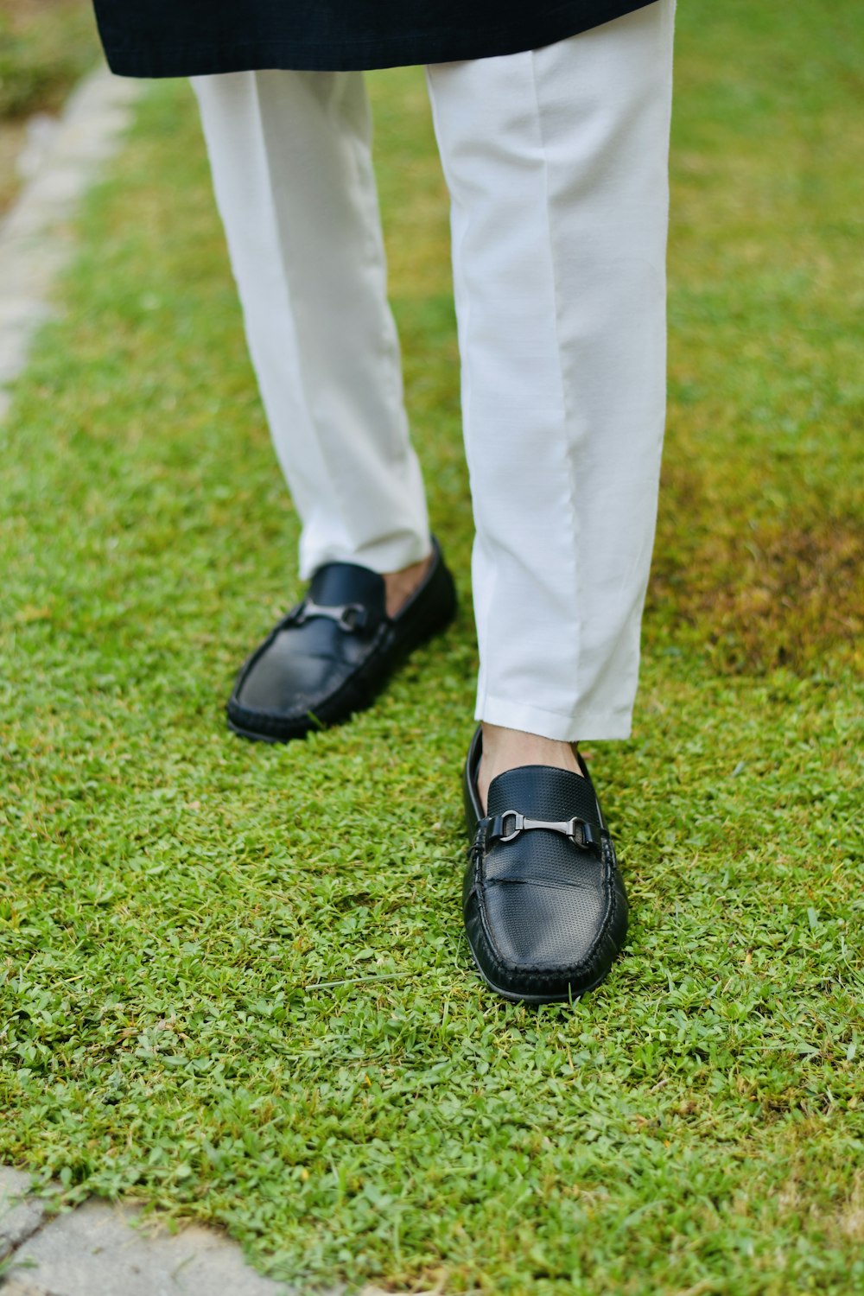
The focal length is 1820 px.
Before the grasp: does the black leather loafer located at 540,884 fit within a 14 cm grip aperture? Yes.
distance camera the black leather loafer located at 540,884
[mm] 1217 mm.
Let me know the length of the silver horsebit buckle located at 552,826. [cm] 7.0 cm.
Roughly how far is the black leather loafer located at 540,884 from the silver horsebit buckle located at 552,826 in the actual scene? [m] 0.044 m.
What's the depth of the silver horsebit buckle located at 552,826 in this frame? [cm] 123.8 cm.
